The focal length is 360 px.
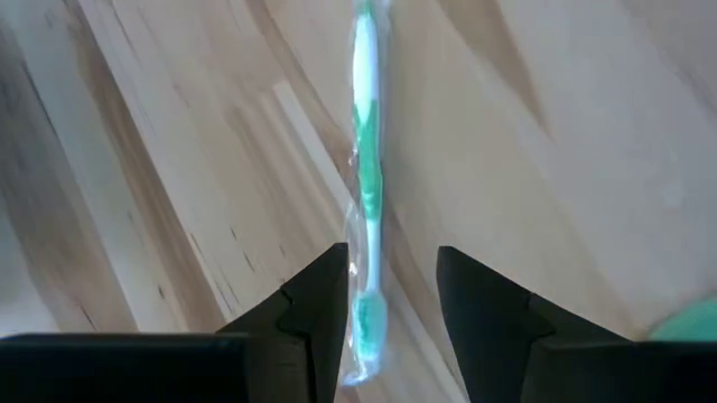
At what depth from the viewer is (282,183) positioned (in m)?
0.195

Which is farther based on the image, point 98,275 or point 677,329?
point 98,275

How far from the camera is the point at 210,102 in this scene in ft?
0.673

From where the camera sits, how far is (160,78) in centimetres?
21.0

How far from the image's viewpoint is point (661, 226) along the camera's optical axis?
177mm

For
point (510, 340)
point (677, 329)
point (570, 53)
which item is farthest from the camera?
point (570, 53)

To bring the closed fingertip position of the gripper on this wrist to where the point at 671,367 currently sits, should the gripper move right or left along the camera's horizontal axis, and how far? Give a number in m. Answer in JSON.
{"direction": "right", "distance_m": 0.020}

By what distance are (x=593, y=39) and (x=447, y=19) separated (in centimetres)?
7.9

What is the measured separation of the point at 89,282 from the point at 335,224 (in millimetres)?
139

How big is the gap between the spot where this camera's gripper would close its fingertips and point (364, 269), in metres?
0.077

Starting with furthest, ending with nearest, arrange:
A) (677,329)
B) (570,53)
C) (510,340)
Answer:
(570,53) → (677,329) → (510,340)

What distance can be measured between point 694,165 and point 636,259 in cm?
5.7

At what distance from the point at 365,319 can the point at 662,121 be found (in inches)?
7.17

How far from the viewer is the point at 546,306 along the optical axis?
0.225 feet

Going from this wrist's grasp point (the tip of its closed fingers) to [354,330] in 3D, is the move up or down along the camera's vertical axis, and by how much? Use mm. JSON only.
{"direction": "down", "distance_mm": 44}

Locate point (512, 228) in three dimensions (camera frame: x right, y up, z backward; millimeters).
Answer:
(77, -12, -183)

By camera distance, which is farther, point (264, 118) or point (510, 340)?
point (264, 118)

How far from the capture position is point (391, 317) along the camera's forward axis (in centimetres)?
18.1

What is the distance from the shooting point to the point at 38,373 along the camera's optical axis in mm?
35

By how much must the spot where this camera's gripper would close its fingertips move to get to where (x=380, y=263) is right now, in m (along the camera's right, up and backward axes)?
(0.000, -0.011, -0.075)

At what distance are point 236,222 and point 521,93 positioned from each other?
0.546 feet

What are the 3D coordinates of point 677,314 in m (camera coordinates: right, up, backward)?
(0.150, -0.052, -0.170)

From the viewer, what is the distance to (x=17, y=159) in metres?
0.209

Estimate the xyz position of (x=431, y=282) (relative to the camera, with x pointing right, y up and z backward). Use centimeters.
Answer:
(3.6, -3.9, -18.2)

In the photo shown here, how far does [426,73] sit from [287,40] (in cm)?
8.1

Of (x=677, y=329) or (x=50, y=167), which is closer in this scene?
(x=677, y=329)

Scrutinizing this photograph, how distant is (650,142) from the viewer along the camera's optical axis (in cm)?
18.3
